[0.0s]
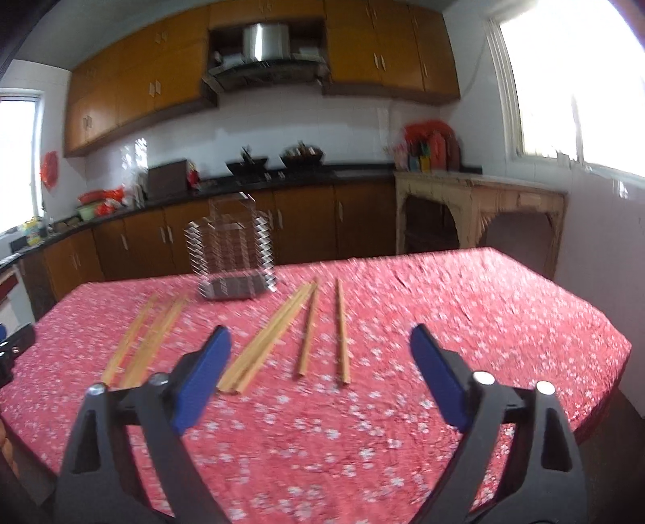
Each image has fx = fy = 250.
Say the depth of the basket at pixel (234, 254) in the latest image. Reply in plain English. The depth is 16.3 inches.
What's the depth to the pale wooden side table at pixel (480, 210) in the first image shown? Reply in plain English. About 31.3 inches.
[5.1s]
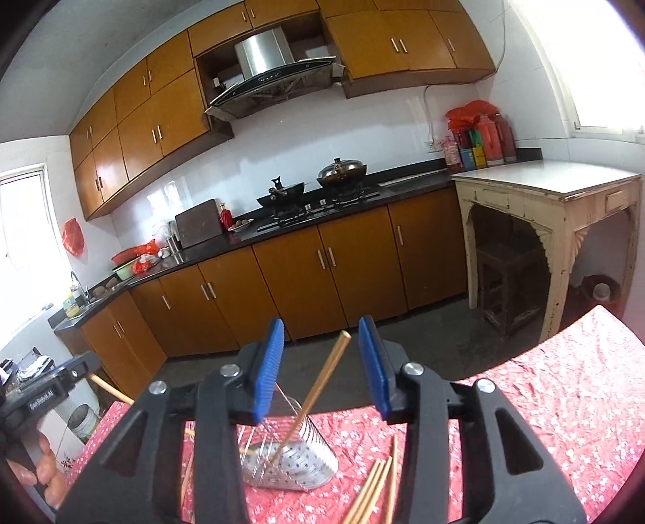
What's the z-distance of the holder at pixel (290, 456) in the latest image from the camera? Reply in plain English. The camera is 7.7 inches from the holder at pixel (290, 456) in the latest image.
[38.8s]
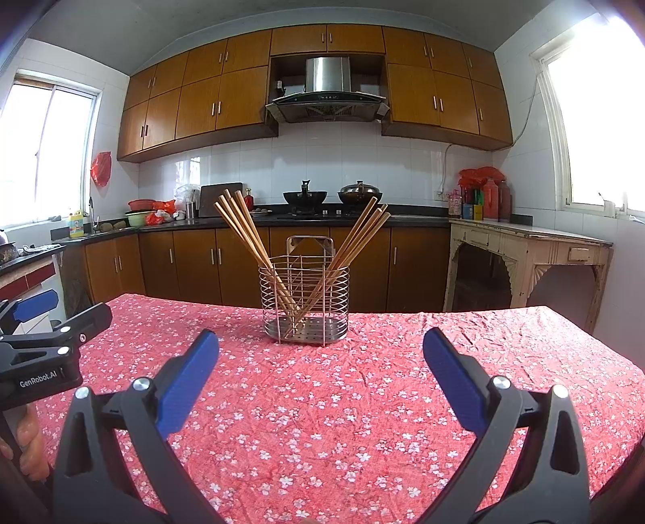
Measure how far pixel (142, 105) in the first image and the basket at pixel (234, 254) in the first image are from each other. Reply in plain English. My estimate is 75.2 inches.
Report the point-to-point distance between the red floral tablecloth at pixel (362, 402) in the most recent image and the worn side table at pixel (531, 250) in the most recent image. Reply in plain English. They're about 33.8 inches apart.
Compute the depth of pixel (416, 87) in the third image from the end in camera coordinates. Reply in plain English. 58.3 inches, roughly.
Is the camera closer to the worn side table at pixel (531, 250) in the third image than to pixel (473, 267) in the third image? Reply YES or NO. YES
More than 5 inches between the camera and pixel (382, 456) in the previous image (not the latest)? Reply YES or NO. YES
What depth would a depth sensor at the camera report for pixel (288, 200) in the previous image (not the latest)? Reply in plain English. The depth is 56.6 inches.
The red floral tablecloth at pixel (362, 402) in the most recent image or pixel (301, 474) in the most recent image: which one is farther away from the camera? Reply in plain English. That would be the red floral tablecloth at pixel (362, 402) in the most recent image.
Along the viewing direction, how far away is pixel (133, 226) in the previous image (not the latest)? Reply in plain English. I'd estimate 76.2 inches.
